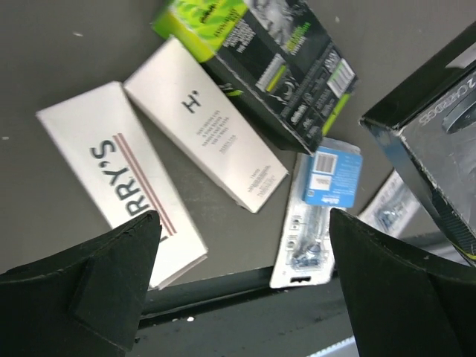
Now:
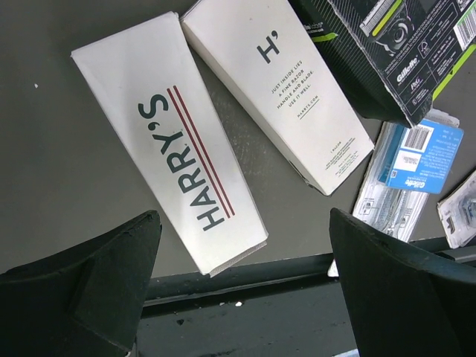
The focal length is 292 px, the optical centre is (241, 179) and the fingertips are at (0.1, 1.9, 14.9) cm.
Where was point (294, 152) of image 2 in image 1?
[221, 179]
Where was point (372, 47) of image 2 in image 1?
[269, 99]
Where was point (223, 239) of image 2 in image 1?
[168, 254]
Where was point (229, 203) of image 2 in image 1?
[170, 223]
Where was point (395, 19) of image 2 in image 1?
[282, 79]
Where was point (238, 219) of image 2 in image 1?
[179, 236]
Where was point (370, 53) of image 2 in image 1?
[268, 103]
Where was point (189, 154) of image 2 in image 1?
[134, 184]
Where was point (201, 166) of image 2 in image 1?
[145, 193]
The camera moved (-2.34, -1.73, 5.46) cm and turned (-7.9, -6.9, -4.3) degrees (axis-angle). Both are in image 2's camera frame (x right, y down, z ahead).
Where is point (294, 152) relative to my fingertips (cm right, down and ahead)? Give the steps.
Same point in image 1: (221, 179)
Lens distortion: small
With the camera's turn undone = (221, 179) rotated by (7.9, 6.9, 4.3) degrees = (258, 138)
Disparity in x = 258 − 294 = -36 px
Pixels from centre = 258 − 241 = 17 px
Depth = (focal length × move right − pixels from centre × move ahead) / disparity = (292 × (-2.34) − 17 × 5.46) / (-36) = (-683.28 − 92.82) / (-36) = -776.1 / (-36) = 21.6 cm
Right of the camera = (x − centre x) × depth / focal length = (294 − 241) × 21.6 / 292 = 3.9 cm
Down from the camera = (y − centre y) × depth / focal length = (152 − 179) × 21.6 / 292 = -2.0 cm
Offset = (right, down, depth) − fingertips = (3.9, -2.0, 21.6) − (0.1, 1.9, 14.9) = (3.8, -3.9, 6.7) cm
Between the fingers? no
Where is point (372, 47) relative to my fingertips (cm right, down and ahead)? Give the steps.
Same point in image 1: (269, 99)
Lens distortion: small
With the camera's turn undone = (269, 99) rotated by (7.9, 6.9, 4.3) degrees = (315, 55)
Disparity in x = 315 − 372 = -57 px
Pixels from centre = 315 − 241 = 74 px
Depth = (focal length × move right − pixels from centre × move ahead) / disparity = (292 × (-2.34) − 74 × 5.46) / (-57) = (-683.28 − 404.04) / (-57) = -1087.32 / (-57) = 19.1 cm
Right of the camera = (x − centre x) × depth / focal length = (372 − 241) × 19.1 / 292 = 8.6 cm
Down from the camera = (y − centre y) × depth / focal length = (47 − 179) × 19.1 / 292 = -8.6 cm
Offset = (right, down, depth) − fingertips = (8.6, -8.6, 19.1) − (0.1, 1.9, 14.9) = (8.5, -10.5, 4.2) cm
Between the fingers? no
